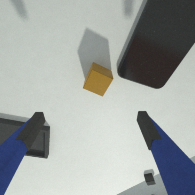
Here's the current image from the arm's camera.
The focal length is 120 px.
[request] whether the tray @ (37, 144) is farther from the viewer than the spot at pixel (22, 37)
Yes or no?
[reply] Yes
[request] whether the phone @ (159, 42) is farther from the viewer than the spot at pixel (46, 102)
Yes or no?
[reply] No
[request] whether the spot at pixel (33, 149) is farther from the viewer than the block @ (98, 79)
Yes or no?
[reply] Yes
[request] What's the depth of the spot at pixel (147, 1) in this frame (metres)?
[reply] 0.133 m
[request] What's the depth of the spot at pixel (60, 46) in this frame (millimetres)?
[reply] 164 mm
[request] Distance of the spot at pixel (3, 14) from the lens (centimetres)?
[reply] 14.6 cm
